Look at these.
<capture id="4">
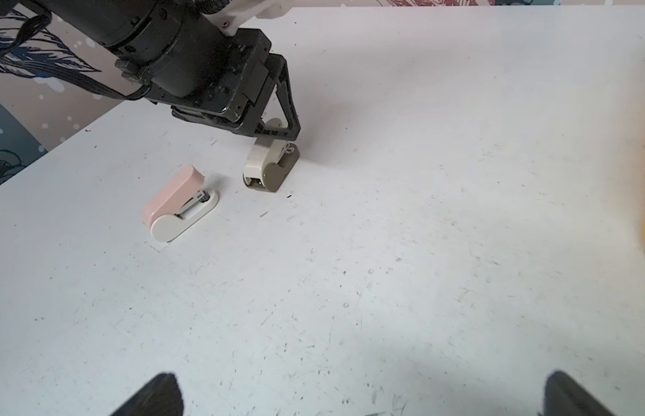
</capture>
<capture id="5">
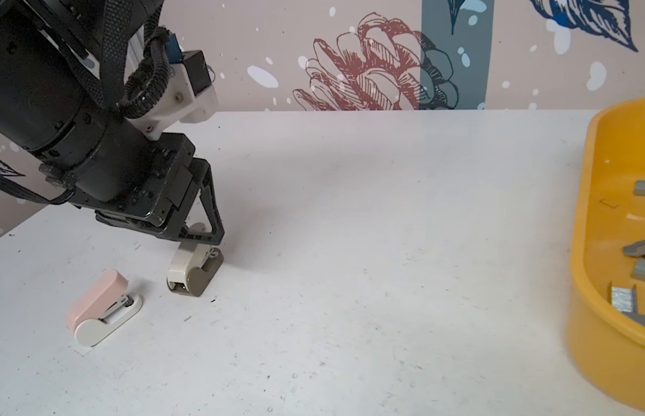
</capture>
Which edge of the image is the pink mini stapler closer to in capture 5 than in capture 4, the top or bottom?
bottom
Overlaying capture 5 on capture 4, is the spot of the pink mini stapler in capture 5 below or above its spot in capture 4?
below
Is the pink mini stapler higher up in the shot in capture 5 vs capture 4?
no
